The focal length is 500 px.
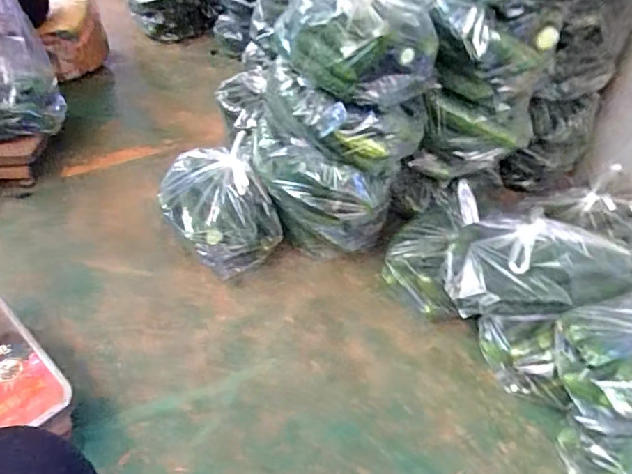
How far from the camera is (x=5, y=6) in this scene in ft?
3.692

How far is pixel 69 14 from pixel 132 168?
662 millimetres

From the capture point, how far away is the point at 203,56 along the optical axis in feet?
6.243

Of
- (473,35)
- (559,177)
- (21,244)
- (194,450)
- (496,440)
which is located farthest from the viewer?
(559,177)

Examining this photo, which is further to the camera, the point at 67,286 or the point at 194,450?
the point at 67,286

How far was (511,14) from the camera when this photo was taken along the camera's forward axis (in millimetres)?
1013

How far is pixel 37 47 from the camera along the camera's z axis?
1.235m

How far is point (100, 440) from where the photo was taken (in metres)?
0.774

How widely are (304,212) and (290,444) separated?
0.457m

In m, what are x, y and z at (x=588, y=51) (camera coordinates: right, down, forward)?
(0.584, -0.405, 1.236)

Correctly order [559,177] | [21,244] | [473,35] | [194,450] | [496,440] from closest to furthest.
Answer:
1. [194,450]
2. [496,440]
3. [473,35]
4. [21,244]
5. [559,177]

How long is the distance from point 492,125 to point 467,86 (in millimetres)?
102

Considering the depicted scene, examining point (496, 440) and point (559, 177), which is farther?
point (559, 177)

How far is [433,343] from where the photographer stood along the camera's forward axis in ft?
3.352

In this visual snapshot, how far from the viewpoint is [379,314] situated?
3.485ft

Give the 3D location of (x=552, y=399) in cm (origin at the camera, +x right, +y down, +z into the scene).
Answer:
(39.6, 28.1, 93.7)

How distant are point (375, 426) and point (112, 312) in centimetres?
55.0

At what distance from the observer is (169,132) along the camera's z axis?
4.841 ft

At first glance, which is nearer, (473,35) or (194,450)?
(194,450)

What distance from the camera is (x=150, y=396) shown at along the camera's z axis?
2.804 feet

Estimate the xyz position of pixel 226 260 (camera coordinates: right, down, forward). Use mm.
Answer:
(-197, 51, 1068)

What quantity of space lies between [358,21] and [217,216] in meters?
0.454

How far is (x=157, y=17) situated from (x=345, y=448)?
5.814ft
